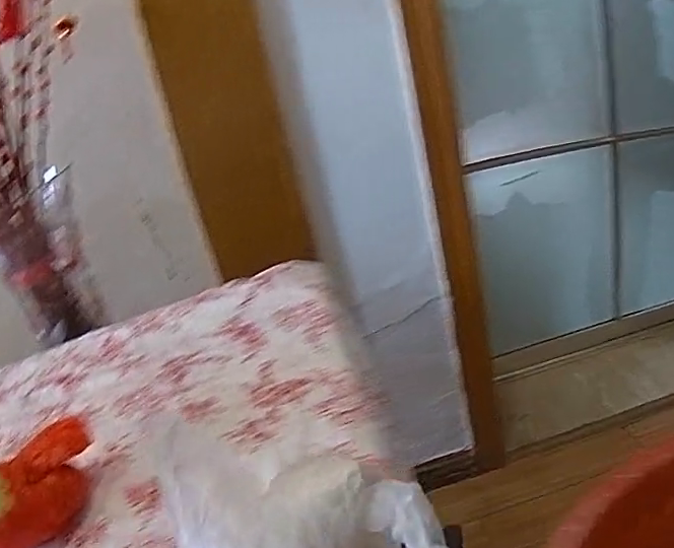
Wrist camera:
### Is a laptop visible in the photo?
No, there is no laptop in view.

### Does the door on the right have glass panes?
Yes, it does.

### Can you tell me whether pixel (x=130, y=136) or pixel (x=458, y=283) is closer to the camera?
Pixel (x=130, y=136)

### what depth is the spot at (x=49, y=484) at
12.7 in

### What is the depth value of pixel (x=136, y=210)?
37.0 in

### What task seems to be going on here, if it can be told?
Unclear; possibly handling items on a covered surface.

